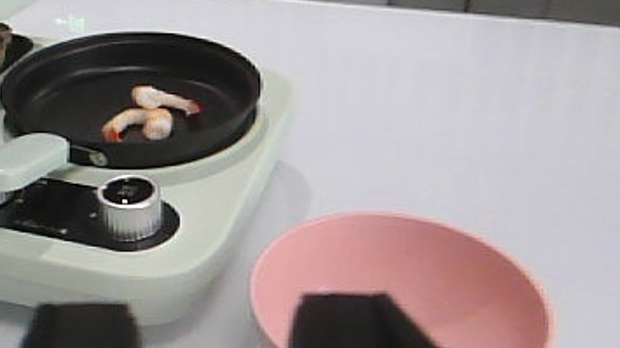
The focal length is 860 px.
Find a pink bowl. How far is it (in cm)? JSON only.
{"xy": [461, 289], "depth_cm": 42.3}
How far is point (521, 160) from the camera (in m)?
0.61
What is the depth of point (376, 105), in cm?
68.9
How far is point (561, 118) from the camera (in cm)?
67.2
